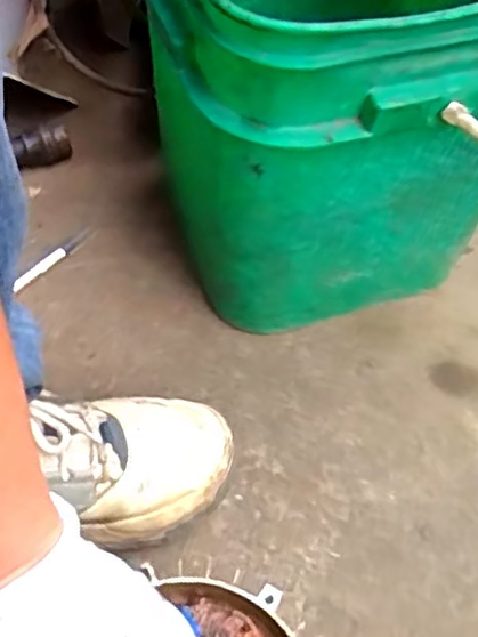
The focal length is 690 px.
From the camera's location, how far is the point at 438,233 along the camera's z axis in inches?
22.00

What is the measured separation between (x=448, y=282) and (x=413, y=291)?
1.63 inches

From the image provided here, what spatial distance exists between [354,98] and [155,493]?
11.87 inches

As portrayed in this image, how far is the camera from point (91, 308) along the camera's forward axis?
0.66m

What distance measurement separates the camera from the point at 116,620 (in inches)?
13.20

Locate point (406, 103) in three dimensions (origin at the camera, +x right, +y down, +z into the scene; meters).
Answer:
(0.098, -0.127, 0.393)

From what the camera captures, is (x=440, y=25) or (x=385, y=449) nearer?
(x=440, y=25)

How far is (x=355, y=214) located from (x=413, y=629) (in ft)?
0.94

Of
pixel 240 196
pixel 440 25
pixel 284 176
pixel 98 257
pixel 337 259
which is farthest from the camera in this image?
pixel 98 257

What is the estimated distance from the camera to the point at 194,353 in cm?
62.9

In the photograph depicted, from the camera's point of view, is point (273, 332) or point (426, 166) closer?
point (426, 166)

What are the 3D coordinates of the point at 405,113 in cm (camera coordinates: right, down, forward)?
(9.9, -12.2, 39.7)

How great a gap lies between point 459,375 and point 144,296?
29.4 cm

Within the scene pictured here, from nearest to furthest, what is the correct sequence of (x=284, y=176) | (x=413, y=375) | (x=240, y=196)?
(x=284, y=176), (x=240, y=196), (x=413, y=375)

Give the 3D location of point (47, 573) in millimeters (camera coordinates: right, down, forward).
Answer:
(-89, 115, 334)

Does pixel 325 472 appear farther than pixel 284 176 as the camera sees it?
Yes

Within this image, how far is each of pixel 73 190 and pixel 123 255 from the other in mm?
119

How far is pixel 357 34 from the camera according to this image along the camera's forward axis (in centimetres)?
34.4

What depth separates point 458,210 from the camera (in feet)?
1.77

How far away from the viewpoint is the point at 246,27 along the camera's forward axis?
0.34 m

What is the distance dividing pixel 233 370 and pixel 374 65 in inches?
12.59

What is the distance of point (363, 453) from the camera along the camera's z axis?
571 millimetres

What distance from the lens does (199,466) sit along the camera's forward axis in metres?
0.51
